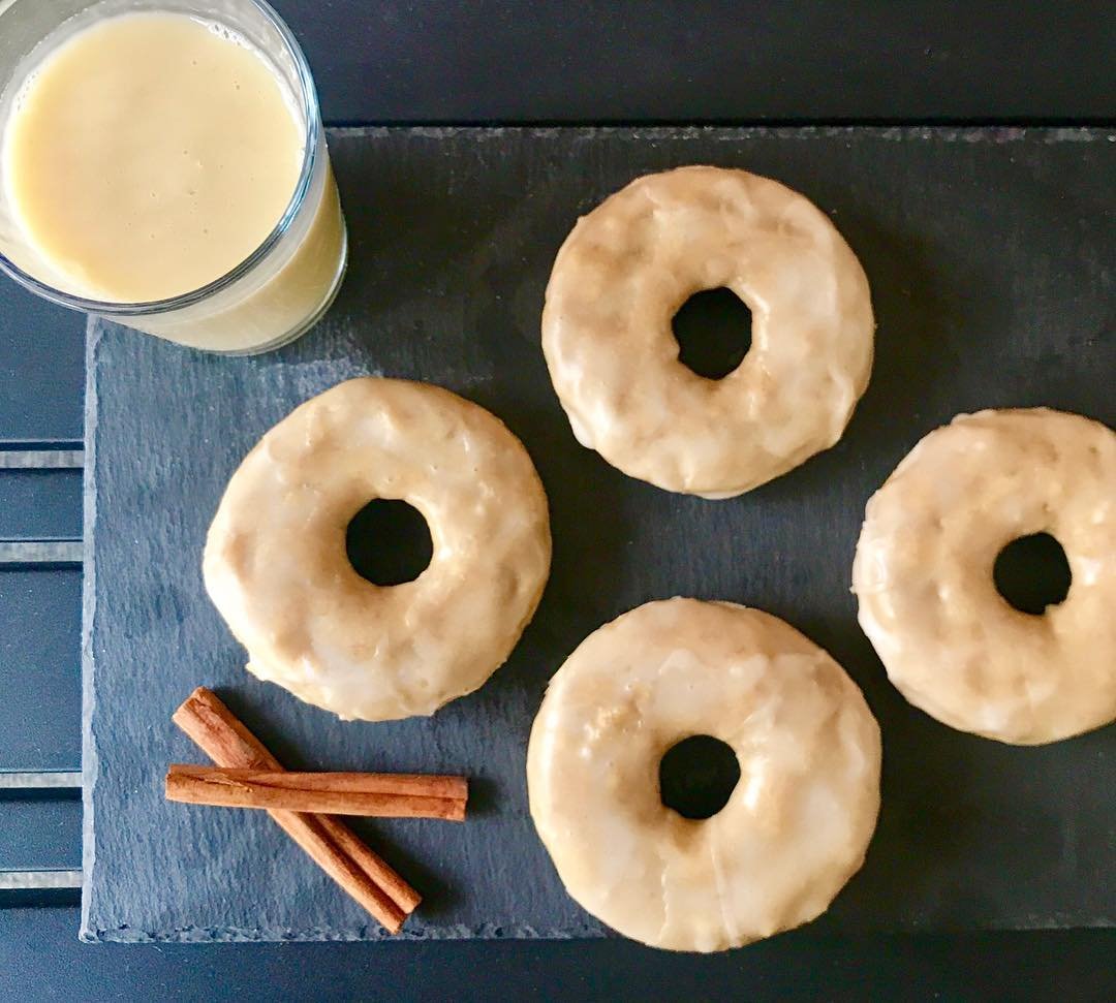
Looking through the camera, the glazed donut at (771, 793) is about 0.390 metres away.
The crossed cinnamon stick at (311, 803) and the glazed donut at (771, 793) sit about 0.110 metres from each other.
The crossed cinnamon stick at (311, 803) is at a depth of 0.402 metres.
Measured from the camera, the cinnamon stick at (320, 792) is 0.403 metres away.
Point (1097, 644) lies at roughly 0.393 metres from the camera.
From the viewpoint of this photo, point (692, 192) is 0.403 metres away.
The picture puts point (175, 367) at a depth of 0.419 metres.
